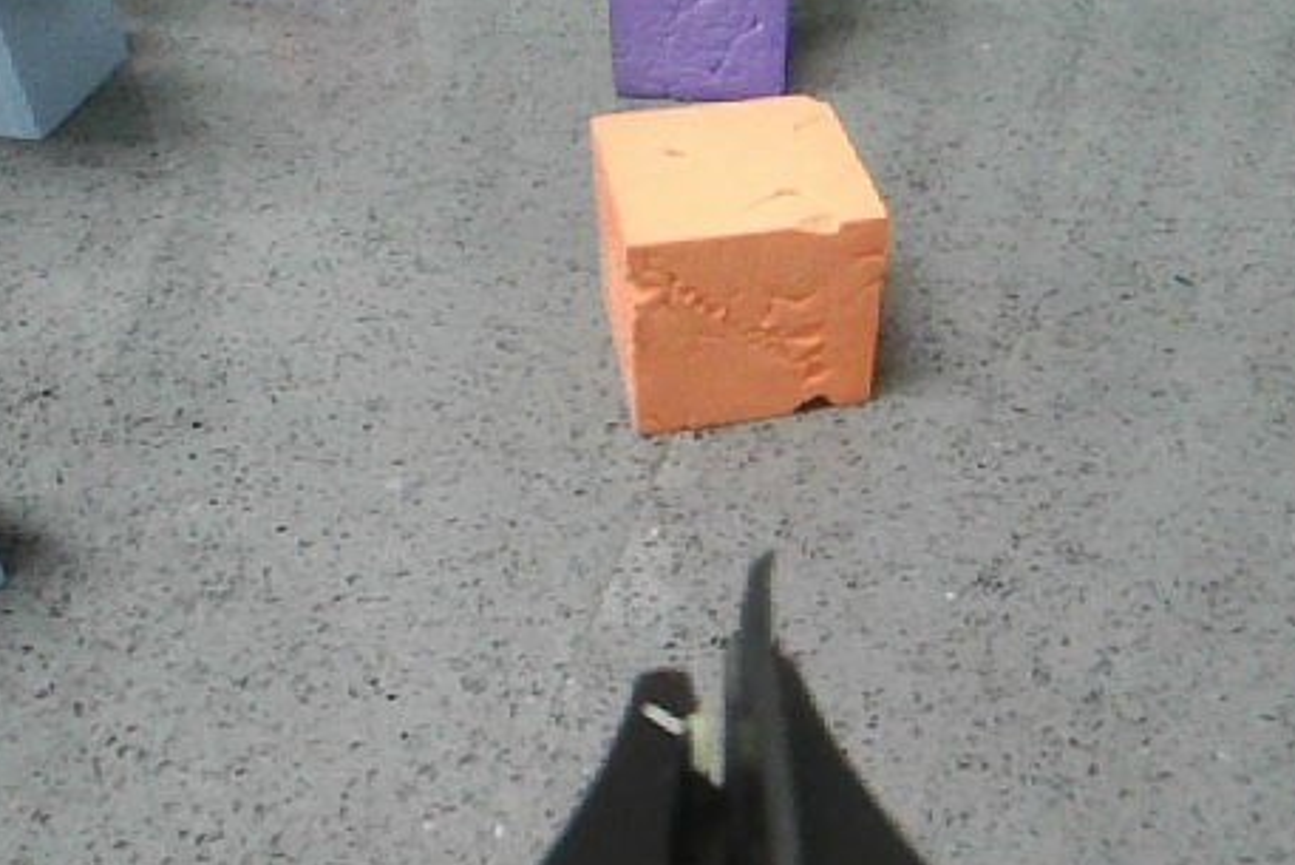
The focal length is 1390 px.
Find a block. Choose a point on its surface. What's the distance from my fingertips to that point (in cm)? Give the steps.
Where the fingertips would meet: pixel (729, 773), depth ≈ 11.7 cm
Block: pixel (743, 222), depth ≈ 32.4 cm
Ahead = object depth − fingertip depth = 32.4 − 11.7 = 20.7 cm
Right of the fingertips ≈ 0.9 cm
Down from the fingertips ≈ -7.1 cm
Straight-line distance = √(ahead² + right² + down²) = √(20.7² + 0.9² + (-7.1)²) = 21.9 cm
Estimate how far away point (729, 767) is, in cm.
9.7
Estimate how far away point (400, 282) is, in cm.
40.9
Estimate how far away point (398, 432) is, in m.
0.36
